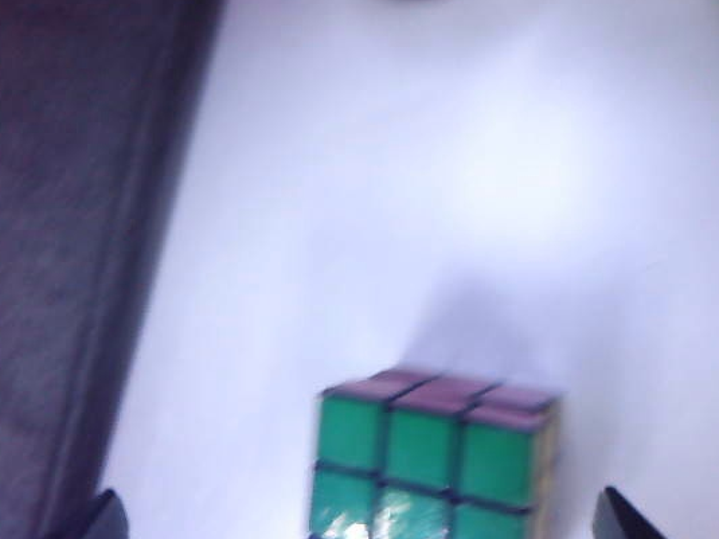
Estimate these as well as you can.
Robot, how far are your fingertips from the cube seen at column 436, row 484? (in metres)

Close to 0.062m.

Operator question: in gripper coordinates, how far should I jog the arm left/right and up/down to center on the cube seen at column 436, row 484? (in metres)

The gripper should go 0.013m to the right and 0.046m down.

